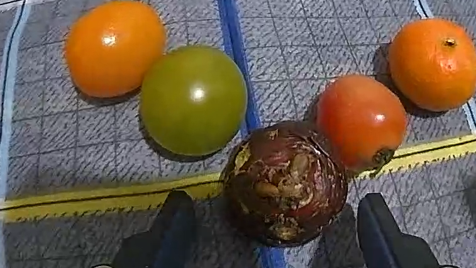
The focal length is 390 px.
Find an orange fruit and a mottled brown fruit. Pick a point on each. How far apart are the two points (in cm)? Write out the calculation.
Orange fruit: pixel (116, 48), depth ≈ 12.4 cm
Mottled brown fruit: pixel (285, 184), depth ≈ 10.4 cm
Gap across the image ≈ 7.0 cm
Depth gap = 12.4 - 10.4 = 2.0 cm
Distance = sqrt(gap across the image^2 + depth gap^2) = sqrt(7.0^2 + 2.0^2) = 7.3 cm
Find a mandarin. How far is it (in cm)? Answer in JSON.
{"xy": [434, 64], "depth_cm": 13.8}
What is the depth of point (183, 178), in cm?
13.2
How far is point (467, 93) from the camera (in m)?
0.144
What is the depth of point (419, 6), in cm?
19.2
